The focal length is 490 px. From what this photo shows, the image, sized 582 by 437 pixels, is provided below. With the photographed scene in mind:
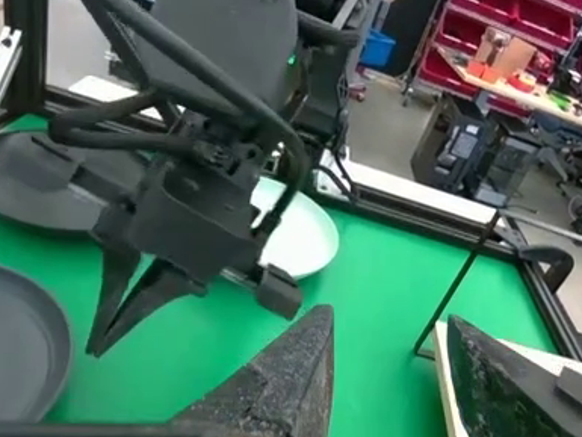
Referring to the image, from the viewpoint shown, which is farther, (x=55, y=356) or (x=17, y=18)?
(x=17, y=18)

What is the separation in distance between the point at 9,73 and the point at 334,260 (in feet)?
1.39

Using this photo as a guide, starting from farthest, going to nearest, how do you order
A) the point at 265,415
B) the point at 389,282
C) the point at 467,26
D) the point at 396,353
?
1. the point at 467,26
2. the point at 389,282
3. the point at 396,353
4. the point at 265,415

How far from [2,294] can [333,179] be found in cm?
41.0

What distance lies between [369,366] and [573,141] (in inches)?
139.87

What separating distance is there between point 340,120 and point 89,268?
354 millimetres

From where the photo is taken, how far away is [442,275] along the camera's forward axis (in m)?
0.61

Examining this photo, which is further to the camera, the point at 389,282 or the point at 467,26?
the point at 467,26

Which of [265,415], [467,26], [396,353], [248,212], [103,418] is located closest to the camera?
[265,415]

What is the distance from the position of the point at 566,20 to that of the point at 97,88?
12.122 feet

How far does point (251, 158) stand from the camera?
0.25 metres

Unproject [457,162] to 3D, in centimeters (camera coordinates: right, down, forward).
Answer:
(93.9, -31.4, 268.7)

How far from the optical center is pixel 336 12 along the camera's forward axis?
10.47 inches

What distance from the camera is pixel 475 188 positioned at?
2743mm

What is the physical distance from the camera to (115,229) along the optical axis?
0.867 feet

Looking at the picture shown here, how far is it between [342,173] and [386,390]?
0.34 meters

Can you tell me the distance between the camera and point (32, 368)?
34.7 cm

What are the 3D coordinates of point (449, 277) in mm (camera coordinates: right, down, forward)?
(205, 76, 611)

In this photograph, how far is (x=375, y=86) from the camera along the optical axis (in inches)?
151.81

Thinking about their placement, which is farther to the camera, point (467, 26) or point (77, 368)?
point (467, 26)

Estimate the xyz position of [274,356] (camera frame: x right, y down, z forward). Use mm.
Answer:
(-3, 22, 79)

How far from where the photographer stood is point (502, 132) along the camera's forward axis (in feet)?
8.57

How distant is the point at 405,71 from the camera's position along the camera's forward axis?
3.72 m
